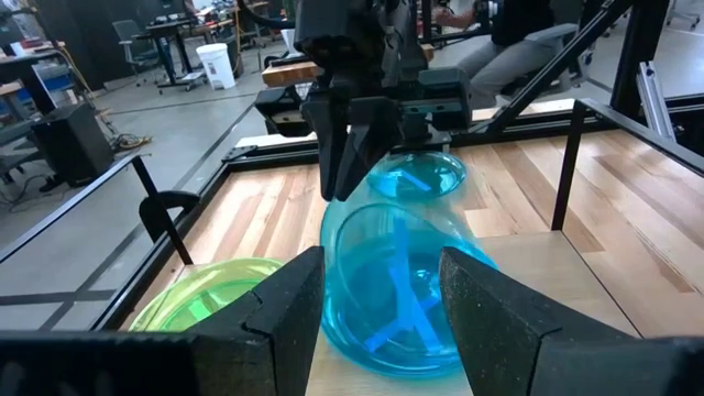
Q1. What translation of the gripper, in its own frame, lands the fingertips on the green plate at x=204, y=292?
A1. Left by 0.162 meters, down by 0.153 meters and forward by 0.208 meters

